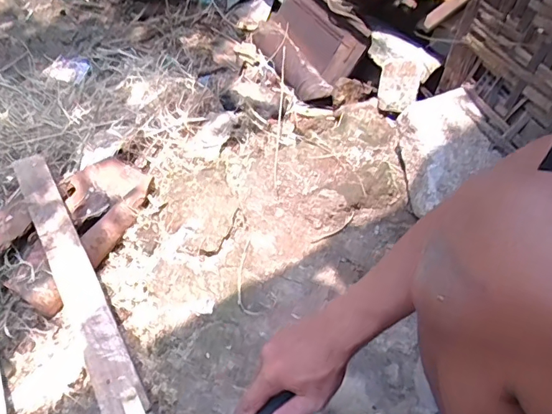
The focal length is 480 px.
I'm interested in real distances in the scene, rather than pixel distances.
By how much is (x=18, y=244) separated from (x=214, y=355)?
15.72 inches

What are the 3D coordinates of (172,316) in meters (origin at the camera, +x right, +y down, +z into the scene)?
(-0.160, 0.170, 0.744)

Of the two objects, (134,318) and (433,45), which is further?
(433,45)

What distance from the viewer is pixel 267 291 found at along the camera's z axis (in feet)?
2.487

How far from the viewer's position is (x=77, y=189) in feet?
2.837

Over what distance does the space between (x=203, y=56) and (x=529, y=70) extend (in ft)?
2.311

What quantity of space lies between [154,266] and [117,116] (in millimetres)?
380

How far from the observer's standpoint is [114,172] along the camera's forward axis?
889 mm

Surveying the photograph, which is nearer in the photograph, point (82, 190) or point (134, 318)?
point (134, 318)

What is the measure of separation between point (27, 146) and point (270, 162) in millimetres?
504

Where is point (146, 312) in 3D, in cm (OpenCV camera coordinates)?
(-20.3, 16.6, 75.0)

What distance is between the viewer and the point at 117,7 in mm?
1206

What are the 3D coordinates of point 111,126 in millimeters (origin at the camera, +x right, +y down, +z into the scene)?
(-336, -165, 965)

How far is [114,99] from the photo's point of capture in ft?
3.350

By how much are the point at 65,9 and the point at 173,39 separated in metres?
0.299

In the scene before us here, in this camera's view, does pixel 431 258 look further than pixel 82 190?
No

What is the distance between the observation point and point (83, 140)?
0.961 meters

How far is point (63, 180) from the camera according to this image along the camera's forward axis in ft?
2.951

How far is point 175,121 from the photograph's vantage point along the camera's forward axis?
0.977 m

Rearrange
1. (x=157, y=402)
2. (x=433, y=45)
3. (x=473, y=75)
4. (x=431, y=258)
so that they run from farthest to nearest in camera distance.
(x=433, y=45) > (x=473, y=75) > (x=157, y=402) > (x=431, y=258)

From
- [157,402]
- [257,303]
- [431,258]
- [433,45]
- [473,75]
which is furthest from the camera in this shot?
[433,45]

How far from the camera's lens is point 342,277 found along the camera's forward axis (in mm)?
780

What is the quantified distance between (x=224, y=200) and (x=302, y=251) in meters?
0.177
